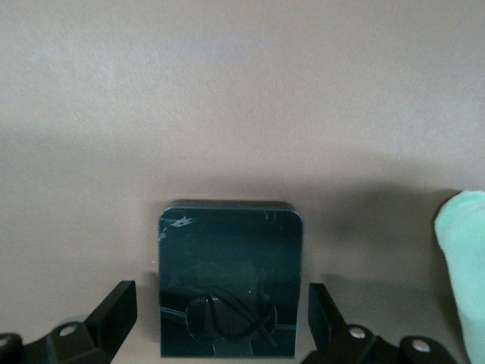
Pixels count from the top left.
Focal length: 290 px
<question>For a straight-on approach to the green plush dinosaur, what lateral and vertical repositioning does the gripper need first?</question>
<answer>11.4 cm to the right, 2.4 cm up.</answer>
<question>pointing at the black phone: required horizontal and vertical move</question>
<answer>0.4 cm to the right, 1.5 cm up.</answer>
